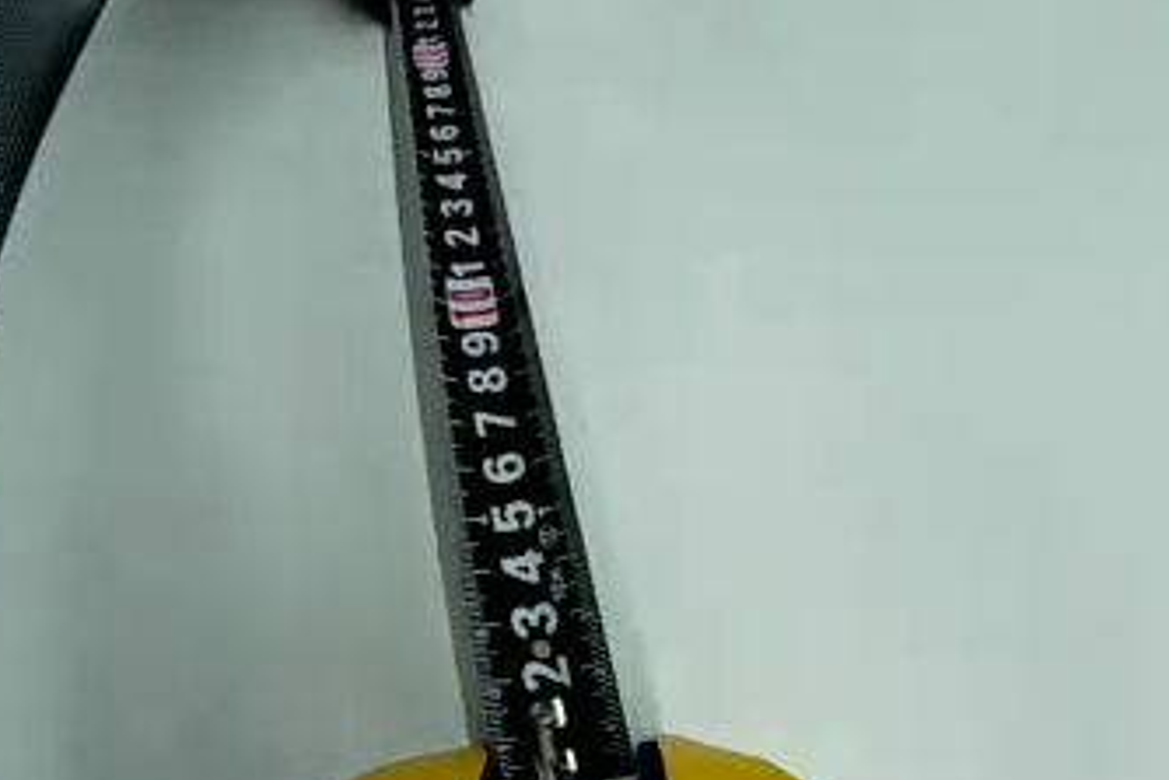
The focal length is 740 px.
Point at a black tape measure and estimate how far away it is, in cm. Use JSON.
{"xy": [530, 624], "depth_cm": 12.7}
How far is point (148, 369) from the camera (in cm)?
17.1
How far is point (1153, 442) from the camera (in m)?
0.152
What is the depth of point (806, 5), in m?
0.235
